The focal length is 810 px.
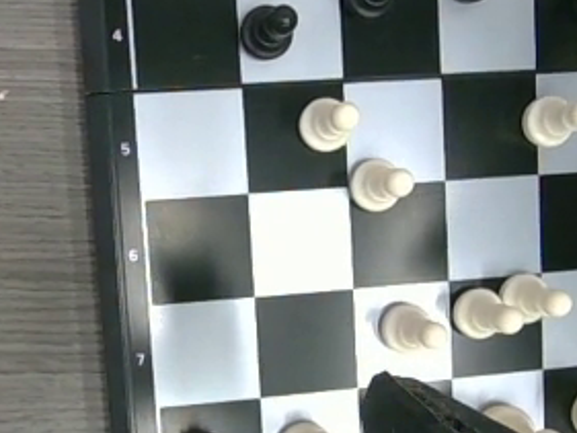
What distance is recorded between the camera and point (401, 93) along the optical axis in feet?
0.848

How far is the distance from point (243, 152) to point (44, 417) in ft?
0.340

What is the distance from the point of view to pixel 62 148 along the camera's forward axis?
0.807ft

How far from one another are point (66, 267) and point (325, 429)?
0.095m

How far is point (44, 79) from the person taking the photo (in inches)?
9.63

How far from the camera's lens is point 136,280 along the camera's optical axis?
0.775 feet

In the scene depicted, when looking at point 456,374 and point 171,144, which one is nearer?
point 171,144

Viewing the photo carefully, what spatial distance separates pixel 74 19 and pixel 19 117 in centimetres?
3.5

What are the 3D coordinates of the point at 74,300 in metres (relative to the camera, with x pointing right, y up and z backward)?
(-0.067, -0.026, -0.246)

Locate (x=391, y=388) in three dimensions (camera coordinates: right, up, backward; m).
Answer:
(0.017, -0.029, -0.138)

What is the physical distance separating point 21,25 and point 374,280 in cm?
13.4

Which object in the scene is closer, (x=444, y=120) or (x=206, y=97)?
(x=206, y=97)

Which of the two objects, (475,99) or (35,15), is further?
(475,99)

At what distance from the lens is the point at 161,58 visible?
0.239 metres

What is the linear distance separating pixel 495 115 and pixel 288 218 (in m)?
0.073

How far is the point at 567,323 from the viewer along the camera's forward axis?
0.899 ft

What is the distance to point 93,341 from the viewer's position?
0.248 metres

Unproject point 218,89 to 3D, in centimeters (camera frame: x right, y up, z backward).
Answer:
(-2.1, 3.7, -24.3)

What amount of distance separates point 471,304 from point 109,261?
11.2 cm

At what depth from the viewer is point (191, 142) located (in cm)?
24.1

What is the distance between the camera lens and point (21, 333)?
0.793 feet
